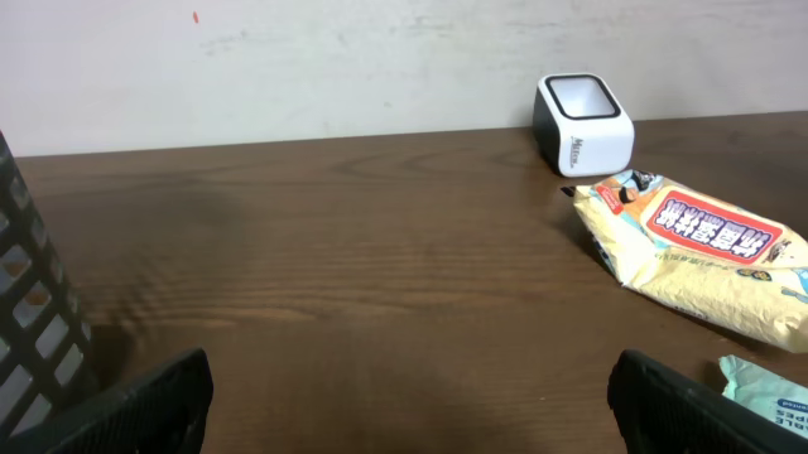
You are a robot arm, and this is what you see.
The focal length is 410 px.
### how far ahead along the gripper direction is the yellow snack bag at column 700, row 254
8.1 in

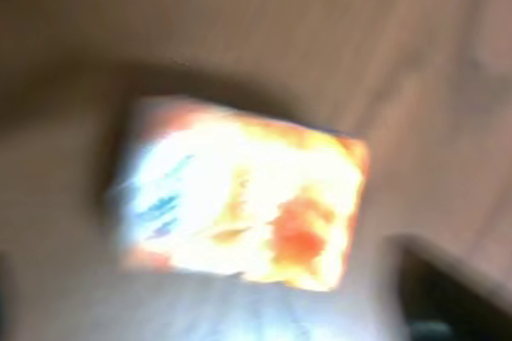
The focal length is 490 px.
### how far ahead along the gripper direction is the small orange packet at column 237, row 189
2.4 in

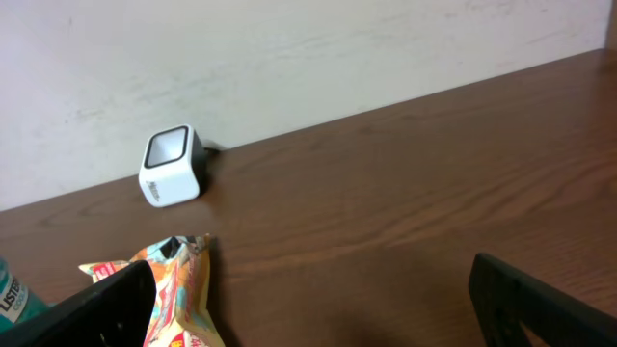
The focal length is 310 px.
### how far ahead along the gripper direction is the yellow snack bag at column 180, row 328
3.2 in

